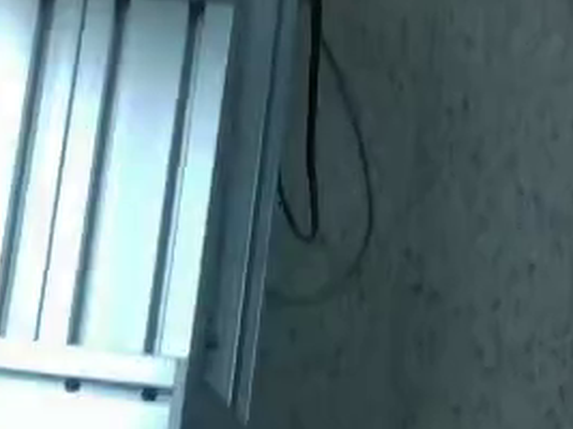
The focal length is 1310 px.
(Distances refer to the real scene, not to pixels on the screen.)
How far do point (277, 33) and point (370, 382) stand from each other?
13.95 inches

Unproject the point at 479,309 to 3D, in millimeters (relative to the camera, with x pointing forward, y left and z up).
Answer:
(1264, -185, -92)

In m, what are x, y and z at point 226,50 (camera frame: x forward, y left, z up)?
(0.519, 0.024, 0.065)

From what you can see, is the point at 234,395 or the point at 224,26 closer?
the point at 224,26

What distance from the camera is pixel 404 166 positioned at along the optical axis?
1297mm

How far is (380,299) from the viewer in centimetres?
126.6

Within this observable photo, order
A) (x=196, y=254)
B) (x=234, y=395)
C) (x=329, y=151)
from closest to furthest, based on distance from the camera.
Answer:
(x=196, y=254) → (x=234, y=395) → (x=329, y=151)

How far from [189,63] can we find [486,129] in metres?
0.817

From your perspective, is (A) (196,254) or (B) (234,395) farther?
(B) (234,395)

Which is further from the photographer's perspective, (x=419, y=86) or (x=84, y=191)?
(x=419, y=86)

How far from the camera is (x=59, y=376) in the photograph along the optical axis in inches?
19.27

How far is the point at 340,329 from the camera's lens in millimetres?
1259

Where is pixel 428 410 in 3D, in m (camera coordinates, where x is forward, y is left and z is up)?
(1.242, -0.134, -0.186)

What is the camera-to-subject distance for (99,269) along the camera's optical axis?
504mm

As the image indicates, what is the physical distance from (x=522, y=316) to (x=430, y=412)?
12.9 cm

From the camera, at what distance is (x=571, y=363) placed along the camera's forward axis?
49.33 inches

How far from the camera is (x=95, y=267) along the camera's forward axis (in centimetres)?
50.5

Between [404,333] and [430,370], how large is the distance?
1.66 inches

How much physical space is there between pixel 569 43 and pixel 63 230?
0.916 metres

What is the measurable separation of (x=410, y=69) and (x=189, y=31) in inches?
32.05

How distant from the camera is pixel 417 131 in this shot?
4.281 feet

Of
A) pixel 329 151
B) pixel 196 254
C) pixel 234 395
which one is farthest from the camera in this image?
pixel 329 151

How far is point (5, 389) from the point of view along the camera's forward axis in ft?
1.602
